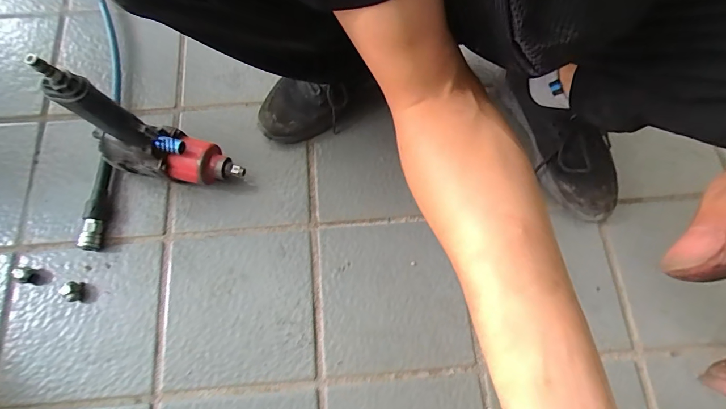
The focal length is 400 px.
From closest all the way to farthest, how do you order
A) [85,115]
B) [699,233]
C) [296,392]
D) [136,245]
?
[699,233] → [85,115] → [296,392] → [136,245]

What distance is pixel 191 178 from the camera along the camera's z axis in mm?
561

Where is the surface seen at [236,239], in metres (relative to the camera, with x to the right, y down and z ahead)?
(-0.181, 0.050, 0.570)

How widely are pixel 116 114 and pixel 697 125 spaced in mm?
578

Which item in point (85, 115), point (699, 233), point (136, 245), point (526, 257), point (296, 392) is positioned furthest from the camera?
point (136, 245)

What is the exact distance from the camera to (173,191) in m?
0.591

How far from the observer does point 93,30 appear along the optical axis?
2.126ft

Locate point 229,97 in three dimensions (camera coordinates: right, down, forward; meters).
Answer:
(-0.214, -0.170, 0.636)

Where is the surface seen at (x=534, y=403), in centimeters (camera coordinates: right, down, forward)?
(8.3, 9.7, 19.4)

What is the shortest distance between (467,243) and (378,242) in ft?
1.068

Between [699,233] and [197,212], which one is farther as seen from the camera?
[197,212]

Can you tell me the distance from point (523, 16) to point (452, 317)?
1.301 feet

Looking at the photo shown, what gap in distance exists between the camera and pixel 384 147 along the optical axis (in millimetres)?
608

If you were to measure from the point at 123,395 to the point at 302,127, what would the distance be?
42.3 cm

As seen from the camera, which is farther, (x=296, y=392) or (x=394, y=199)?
(x=394, y=199)

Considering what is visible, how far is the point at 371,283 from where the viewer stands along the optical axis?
1.793 ft

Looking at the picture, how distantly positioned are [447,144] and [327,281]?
33.3cm

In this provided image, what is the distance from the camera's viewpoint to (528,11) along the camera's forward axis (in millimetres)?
236

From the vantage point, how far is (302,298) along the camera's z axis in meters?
0.542

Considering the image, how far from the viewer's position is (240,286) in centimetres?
54.8

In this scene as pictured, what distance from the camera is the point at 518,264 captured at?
22.5 centimetres

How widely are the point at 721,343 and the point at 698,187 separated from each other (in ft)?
0.716

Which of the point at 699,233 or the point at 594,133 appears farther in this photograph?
the point at 594,133
